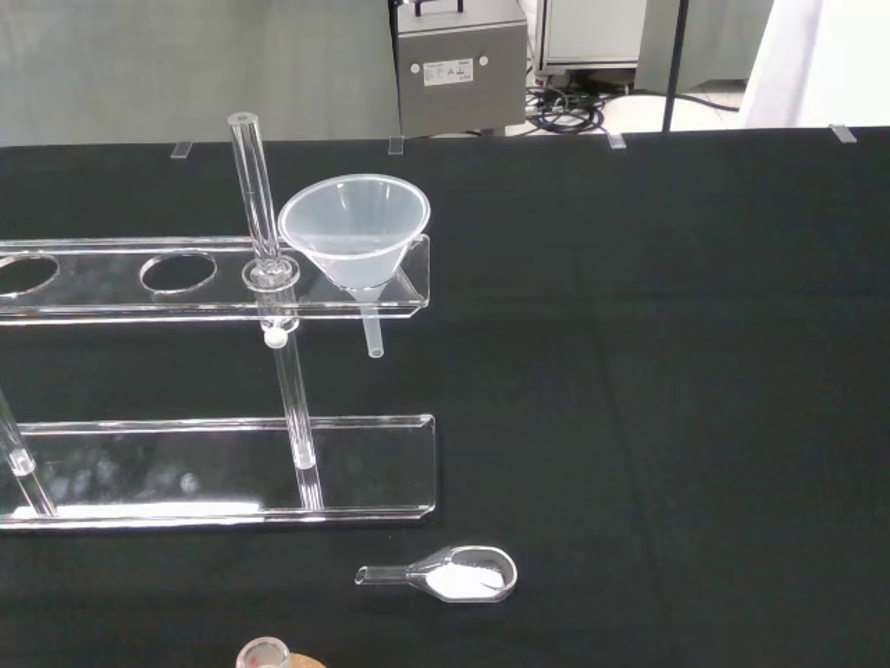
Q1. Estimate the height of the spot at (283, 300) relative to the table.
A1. 18.2 centimeters

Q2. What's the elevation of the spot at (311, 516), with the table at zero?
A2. 0.0 centimeters

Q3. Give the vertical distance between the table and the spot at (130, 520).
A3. 0.0 centimeters

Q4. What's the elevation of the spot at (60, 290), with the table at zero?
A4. 18.2 centimeters

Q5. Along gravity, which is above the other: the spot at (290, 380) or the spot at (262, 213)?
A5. The spot at (262, 213)

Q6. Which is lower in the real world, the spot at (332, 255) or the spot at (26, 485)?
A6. The spot at (26, 485)

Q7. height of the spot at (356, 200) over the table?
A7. 21.7 centimeters

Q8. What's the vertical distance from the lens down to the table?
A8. 49.6 centimeters

